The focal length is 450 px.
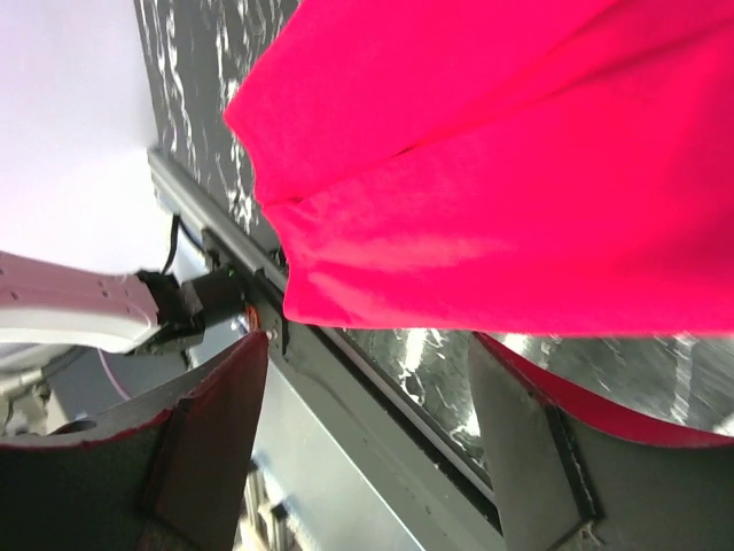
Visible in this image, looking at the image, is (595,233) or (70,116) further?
(70,116)

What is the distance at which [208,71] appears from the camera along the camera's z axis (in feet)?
1.413

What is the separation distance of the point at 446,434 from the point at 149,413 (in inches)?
11.29

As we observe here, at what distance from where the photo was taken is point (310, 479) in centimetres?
62.9

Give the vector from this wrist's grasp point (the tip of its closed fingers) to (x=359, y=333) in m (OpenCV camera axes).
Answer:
(-0.008, 0.026, 0.233)

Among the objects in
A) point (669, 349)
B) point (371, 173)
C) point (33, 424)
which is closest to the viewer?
point (669, 349)

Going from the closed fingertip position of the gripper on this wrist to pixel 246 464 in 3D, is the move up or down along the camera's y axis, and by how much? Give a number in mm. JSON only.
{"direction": "down", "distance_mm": 31}

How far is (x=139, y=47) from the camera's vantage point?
0.587 m

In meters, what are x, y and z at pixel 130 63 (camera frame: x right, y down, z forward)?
(-0.327, -0.293, 0.601)

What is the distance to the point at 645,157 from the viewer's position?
16.5cm

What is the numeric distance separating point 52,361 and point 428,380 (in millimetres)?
788

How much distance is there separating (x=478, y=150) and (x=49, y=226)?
694 millimetres

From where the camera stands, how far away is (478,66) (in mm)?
200

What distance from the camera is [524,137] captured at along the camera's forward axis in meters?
0.200

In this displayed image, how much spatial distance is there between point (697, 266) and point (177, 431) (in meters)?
0.178

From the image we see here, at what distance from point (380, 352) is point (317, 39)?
230mm

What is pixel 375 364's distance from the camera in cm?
38.5

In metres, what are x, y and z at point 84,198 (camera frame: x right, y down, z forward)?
(-0.434, -0.124, 0.671)

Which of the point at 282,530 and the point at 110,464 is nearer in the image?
the point at 110,464

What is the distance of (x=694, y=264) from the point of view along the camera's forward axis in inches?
6.45

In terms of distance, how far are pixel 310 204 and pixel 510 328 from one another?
7.01 inches

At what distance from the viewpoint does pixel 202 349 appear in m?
0.770

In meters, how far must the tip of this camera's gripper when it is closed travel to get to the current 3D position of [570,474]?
0.084

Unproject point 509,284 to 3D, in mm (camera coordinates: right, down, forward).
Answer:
(72, 2, 234)

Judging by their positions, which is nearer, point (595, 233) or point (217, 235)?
point (595, 233)

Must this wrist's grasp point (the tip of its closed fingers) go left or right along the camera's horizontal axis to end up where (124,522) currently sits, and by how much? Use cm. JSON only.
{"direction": "left", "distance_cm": 3.4}

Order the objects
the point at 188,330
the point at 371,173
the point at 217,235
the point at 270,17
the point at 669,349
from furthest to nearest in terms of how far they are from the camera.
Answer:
the point at 217,235
the point at 188,330
the point at 270,17
the point at 371,173
the point at 669,349
